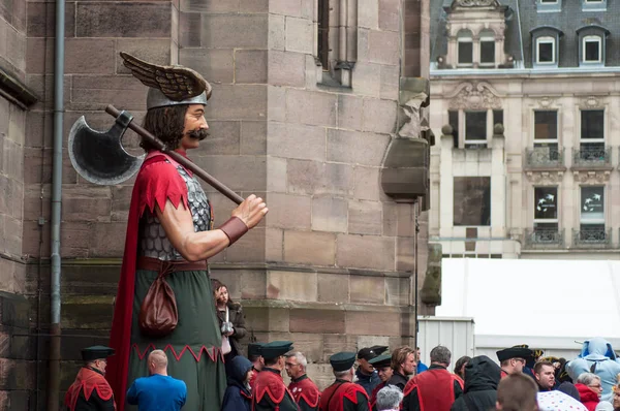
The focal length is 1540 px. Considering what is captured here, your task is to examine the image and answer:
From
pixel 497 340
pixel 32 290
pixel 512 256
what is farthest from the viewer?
pixel 512 256

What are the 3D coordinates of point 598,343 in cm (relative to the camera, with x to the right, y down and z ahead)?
(291, 139, 1545)

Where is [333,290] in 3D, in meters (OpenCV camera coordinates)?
(0.22, 0.82, 14.74)

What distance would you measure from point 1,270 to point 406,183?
4.13m

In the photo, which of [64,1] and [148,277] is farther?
[64,1]

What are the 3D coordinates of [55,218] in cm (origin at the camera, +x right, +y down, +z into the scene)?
(-234, 12, 1408)

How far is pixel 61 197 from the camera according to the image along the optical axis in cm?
1415

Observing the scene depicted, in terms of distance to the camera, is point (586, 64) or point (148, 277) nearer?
point (148, 277)

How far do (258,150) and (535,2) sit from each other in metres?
46.4

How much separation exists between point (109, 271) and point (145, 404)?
583 cm

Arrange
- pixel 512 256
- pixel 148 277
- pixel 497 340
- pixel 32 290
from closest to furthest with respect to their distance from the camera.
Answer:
pixel 148 277, pixel 32 290, pixel 497 340, pixel 512 256

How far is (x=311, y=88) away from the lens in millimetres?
14773

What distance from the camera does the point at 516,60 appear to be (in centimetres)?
5825

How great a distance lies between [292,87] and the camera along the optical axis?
1463 cm

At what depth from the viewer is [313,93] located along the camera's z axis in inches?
582

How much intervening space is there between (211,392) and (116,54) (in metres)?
6.63

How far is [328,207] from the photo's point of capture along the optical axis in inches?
581

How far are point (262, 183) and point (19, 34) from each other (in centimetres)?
263

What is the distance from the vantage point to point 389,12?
50.9 feet

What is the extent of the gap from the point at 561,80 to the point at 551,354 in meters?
32.0

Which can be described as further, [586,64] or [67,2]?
[586,64]

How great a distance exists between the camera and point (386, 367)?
13797 mm

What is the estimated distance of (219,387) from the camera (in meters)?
8.20
